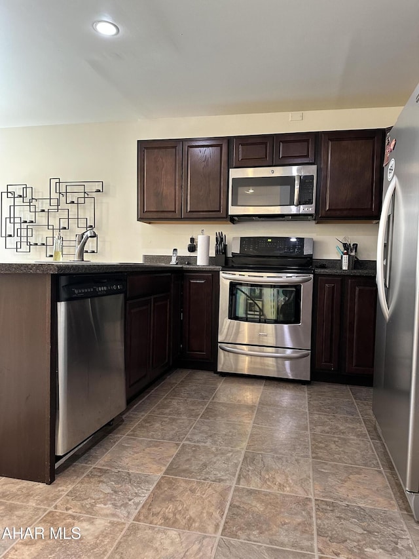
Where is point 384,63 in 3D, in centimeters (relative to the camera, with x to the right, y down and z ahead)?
(126, -156, 262)

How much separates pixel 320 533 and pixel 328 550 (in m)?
0.08

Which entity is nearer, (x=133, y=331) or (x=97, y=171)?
(x=133, y=331)

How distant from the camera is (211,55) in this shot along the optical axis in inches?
101

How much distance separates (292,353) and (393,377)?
135 centimetres

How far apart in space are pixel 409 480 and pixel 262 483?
1.85 ft

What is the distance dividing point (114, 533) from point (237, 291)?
6.83ft

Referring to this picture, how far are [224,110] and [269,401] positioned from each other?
8.78 feet

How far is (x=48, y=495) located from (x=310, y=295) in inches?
86.5

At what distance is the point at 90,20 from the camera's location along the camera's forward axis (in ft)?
7.31

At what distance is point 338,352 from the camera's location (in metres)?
2.93

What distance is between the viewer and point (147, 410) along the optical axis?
90.4 inches

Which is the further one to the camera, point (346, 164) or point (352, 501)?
point (346, 164)

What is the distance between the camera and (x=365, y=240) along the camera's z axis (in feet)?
11.1

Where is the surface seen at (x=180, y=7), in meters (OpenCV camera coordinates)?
(-0.17, -1.57, 2.09)

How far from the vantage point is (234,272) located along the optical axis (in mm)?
3039

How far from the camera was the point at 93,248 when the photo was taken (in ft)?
12.9

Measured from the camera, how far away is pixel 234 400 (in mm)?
2529

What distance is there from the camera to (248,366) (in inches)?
119

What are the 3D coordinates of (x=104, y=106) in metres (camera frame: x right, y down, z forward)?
(-1.02, -1.68, 3.52)

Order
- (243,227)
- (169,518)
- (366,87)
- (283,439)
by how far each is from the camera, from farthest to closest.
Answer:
(243,227)
(366,87)
(283,439)
(169,518)

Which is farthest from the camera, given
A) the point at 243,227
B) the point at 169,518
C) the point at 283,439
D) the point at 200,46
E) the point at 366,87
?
the point at 243,227

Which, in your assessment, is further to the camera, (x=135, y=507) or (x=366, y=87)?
(x=366, y=87)
